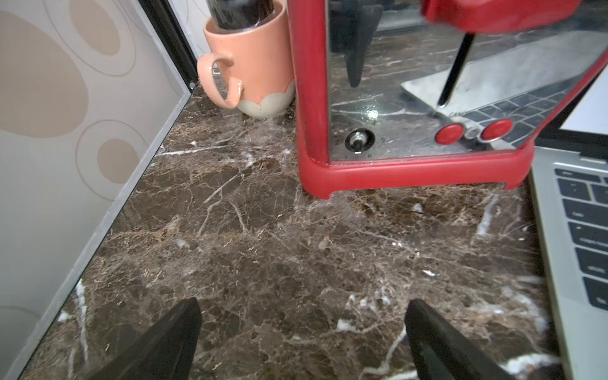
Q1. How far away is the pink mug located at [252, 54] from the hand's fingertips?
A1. Roughly 21.2 centimetres.

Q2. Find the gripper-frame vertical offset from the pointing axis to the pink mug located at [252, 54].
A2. Up 10.5 centimetres.

